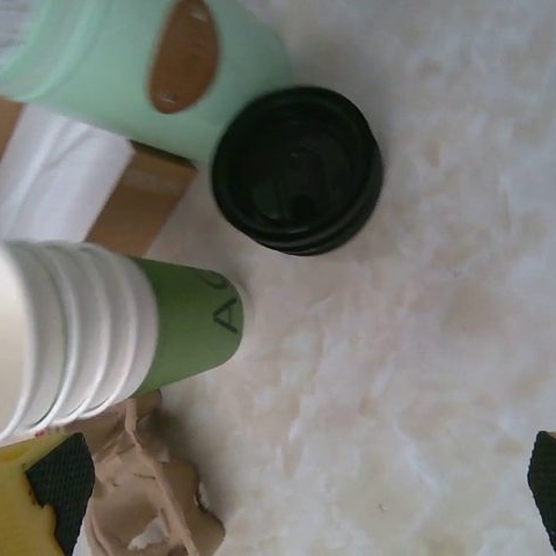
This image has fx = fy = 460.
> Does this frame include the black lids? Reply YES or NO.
YES
